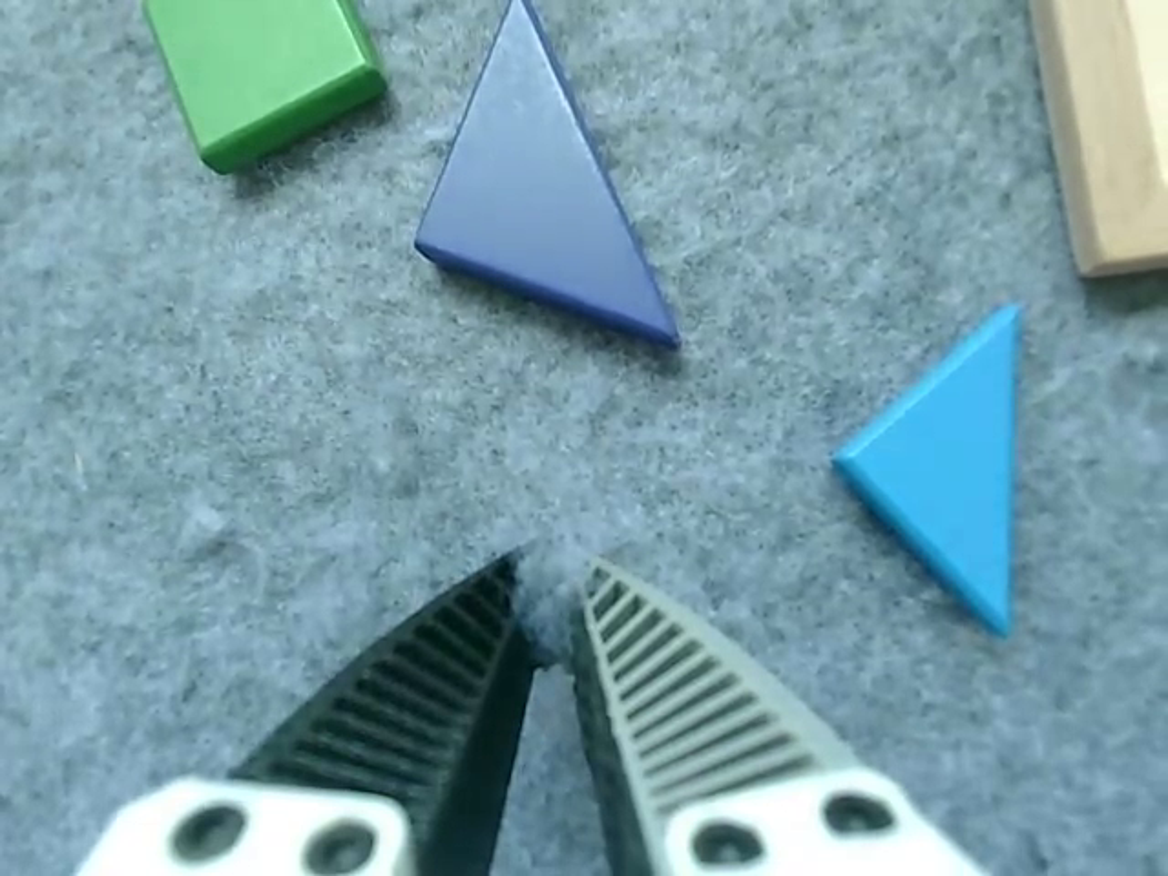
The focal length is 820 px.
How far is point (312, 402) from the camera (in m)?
0.14
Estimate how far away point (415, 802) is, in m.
0.08
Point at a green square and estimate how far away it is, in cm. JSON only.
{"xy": [265, 72], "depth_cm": 14.2}
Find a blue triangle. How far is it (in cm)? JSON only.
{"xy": [524, 214], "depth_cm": 13.1}
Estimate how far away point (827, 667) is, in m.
0.13
